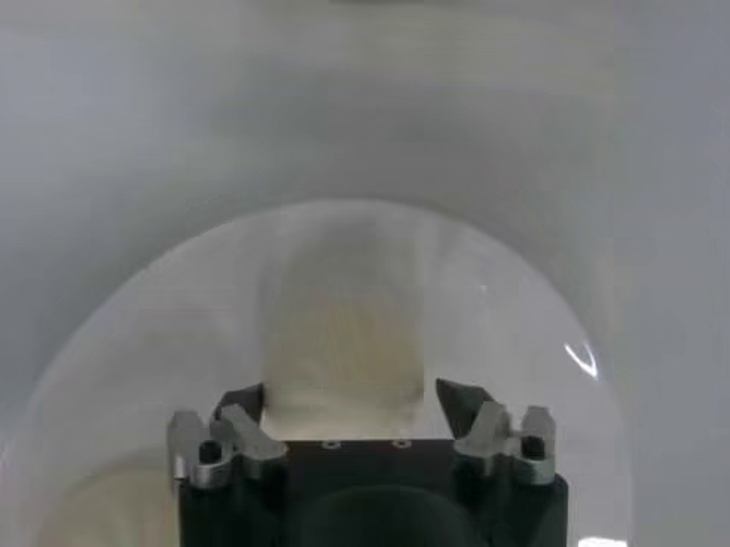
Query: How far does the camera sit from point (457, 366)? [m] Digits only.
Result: 0.265
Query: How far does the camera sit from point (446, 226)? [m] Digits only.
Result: 0.264
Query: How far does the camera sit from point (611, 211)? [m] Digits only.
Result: 0.313
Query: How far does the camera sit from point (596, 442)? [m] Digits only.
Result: 0.296
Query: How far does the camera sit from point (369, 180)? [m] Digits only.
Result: 0.258
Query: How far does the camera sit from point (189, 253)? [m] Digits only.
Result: 0.219
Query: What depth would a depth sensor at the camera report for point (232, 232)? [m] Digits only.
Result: 0.226
